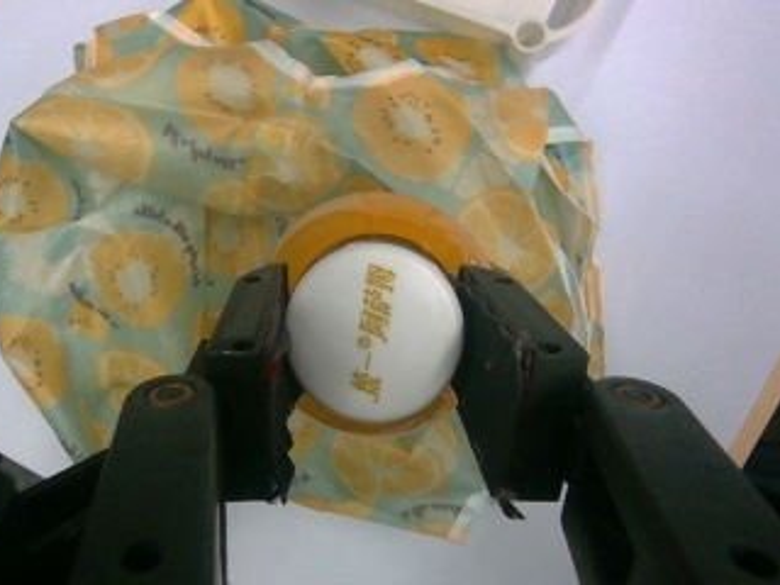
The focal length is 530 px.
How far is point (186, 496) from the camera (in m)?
0.056
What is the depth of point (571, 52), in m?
0.275
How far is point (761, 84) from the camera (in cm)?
26.2
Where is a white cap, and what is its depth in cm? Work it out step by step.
Pixel: (376, 322)
Opposite edges: (374, 242), (374, 422)
Size in the image = 422 − 242 = 180 px
Real size ≈ 3.3 cm
Distance = focal length × real size ÷ size in the image = 530 × 3.3 ÷ 180 = 9.7 cm
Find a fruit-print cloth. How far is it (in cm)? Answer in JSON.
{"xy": [227, 115], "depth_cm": 22.5}
